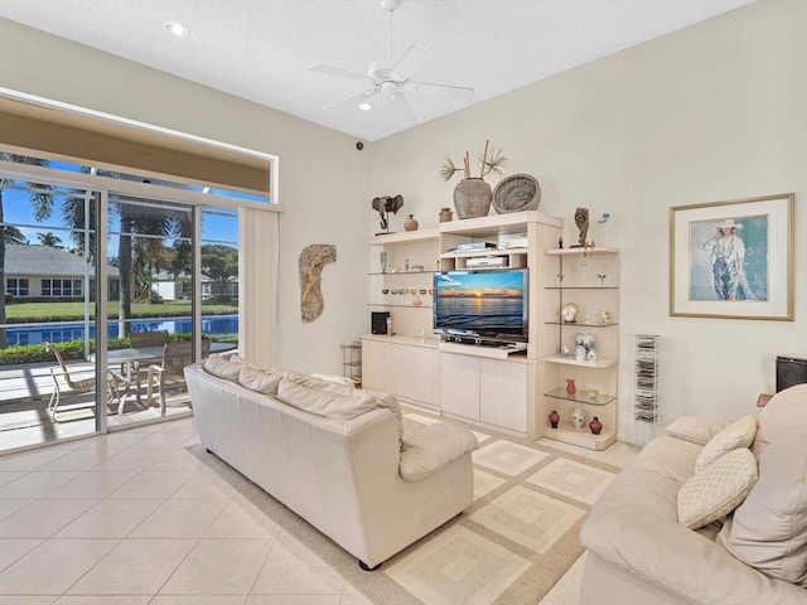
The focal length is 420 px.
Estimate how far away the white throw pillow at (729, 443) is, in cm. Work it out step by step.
Endpoints: (694, 472), (756, 417)
Physical size: about 36.9 cm
Apparent size = sqrt((756 - 694)^2 + (472 - 417)^2) = 83 px
Distance = focal length * physical size / apparent size = 420 * 36.9 / 83 = 186.7 cm
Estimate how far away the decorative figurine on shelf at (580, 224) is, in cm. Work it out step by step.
Endpoints: (581, 207), (581, 247)
Physical size: about 35.5 cm
Apparent size = 247 - 207 = 40 px
Distance = focal length * physical size / apparent size = 420 * 35.5 / 40 = 372.8 cm
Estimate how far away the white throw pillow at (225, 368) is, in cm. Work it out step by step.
Endpoints: (204, 362), (240, 372)
Physical size: about 27.6 cm
Apparent size = sqrt((240 - 204)^2 + (372 - 362)^2) = 37 px
Distance = focal length * physical size / apparent size = 420 * 27.6 / 37 = 313.3 cm
